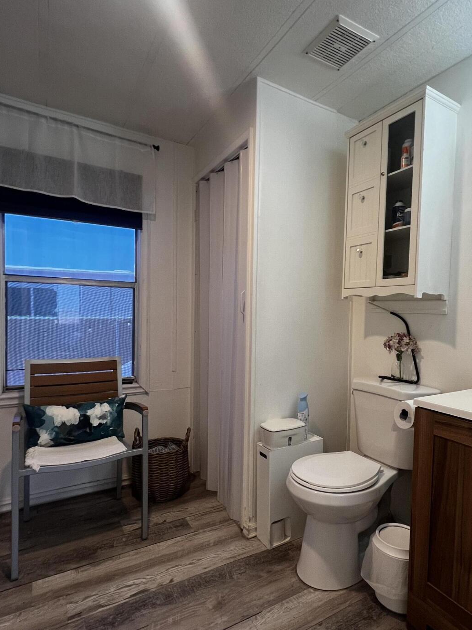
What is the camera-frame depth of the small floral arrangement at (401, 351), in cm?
167.6
